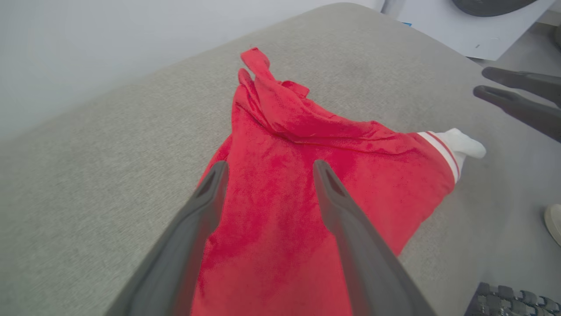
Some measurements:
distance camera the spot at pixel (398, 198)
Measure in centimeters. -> 22.5 centimeters from the camera.
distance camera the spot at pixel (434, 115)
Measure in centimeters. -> 31.5 centimeters from the camera.
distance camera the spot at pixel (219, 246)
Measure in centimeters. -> 19.5 centimeters from the camera.
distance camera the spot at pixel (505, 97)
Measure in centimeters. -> 21.3 centimeters from the camera.
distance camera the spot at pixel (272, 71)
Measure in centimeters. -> 34.0 centimeters from the camera.
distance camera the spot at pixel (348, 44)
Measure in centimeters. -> 40.4 centimeters from the camera.
